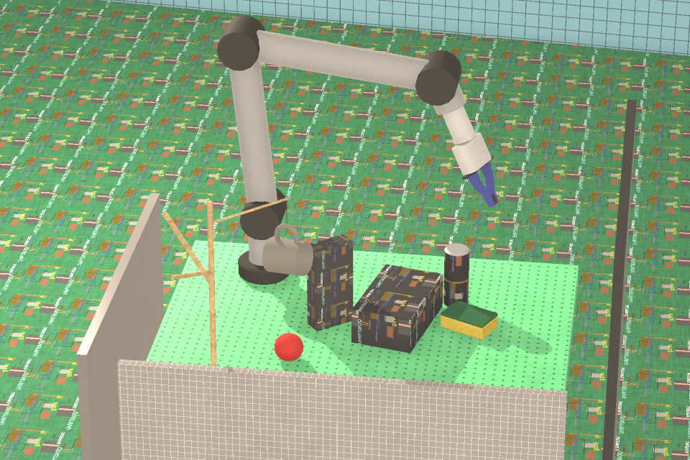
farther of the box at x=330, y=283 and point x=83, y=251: point x=83, y=251
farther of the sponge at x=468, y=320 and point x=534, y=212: point x=534, y=212
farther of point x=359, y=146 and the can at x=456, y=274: point x=359, y=146
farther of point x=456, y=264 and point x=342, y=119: point x=342, y=119
